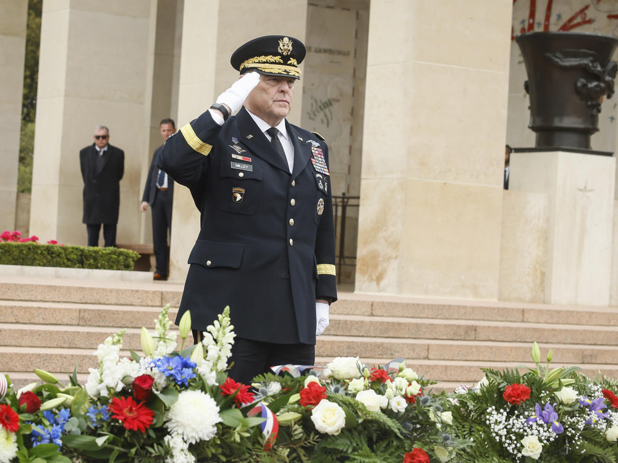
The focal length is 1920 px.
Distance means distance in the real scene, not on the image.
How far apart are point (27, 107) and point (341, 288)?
1537 inches

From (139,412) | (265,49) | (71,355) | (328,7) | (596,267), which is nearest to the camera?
(139,412)

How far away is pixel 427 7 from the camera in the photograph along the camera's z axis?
20.3 meters

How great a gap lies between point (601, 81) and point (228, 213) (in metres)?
15.0

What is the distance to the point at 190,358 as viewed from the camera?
5390 millimetres

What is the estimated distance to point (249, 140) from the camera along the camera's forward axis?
760 cm

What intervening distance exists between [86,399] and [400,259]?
49.4ft

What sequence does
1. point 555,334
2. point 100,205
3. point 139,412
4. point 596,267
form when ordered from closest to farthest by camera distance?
point 139,412
point 555,334
point 596,267
point 100,205

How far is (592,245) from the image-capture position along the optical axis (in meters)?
22.1

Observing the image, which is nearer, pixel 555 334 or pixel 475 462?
pixel 475 462

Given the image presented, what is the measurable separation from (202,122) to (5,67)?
2718cm

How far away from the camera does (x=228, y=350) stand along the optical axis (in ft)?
18.1

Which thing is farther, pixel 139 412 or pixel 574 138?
pixel 574 138

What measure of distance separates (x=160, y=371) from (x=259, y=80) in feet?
8.19

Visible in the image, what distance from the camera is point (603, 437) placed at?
701 centimetres

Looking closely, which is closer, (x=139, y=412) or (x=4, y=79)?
(x=139, y=412)

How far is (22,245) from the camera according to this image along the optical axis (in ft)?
69.5

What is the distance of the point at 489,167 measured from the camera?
20774 millimetres

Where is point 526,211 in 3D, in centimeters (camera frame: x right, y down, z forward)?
(247, -23, 2174)

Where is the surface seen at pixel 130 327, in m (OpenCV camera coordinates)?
(-1.42, 0.76, 15.23)

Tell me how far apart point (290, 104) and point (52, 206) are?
803 inches

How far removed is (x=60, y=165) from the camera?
89.7ft

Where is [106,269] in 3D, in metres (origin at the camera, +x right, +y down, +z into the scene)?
(-2.29, 0.43, 21.73)
